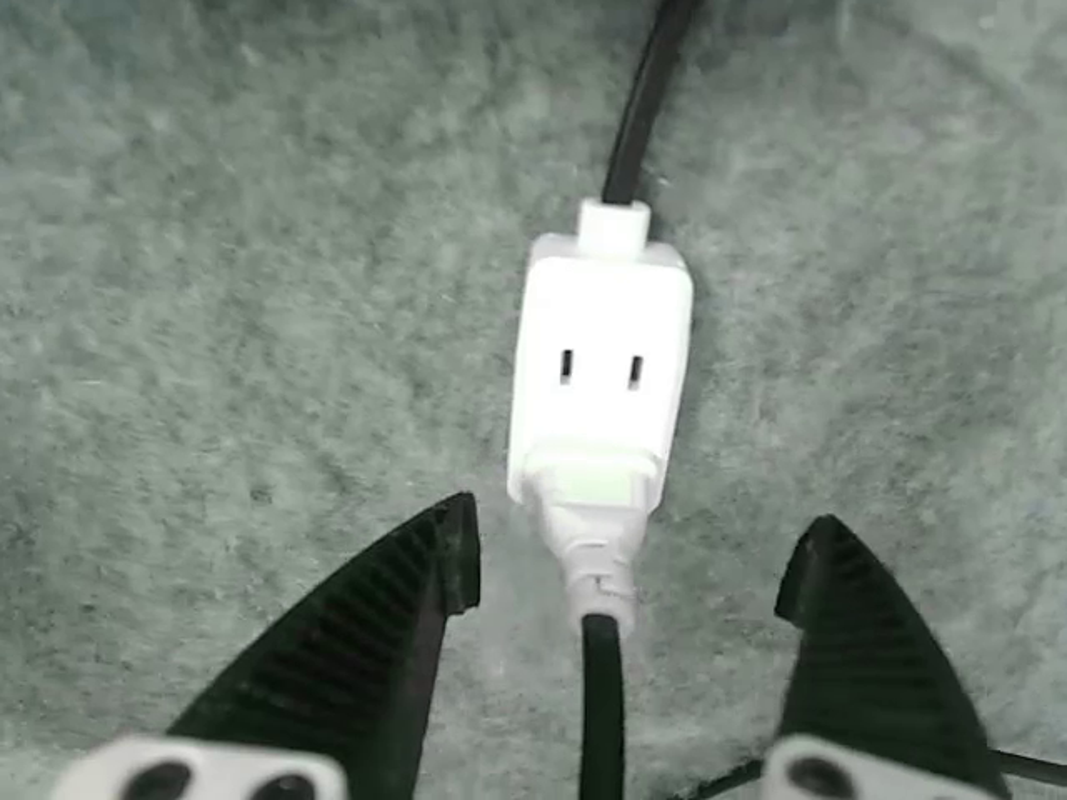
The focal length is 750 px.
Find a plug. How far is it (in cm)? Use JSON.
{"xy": [602, 350], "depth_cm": 13.4}
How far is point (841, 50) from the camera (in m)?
0.122
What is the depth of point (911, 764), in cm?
7.4
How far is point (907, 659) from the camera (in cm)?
8.9
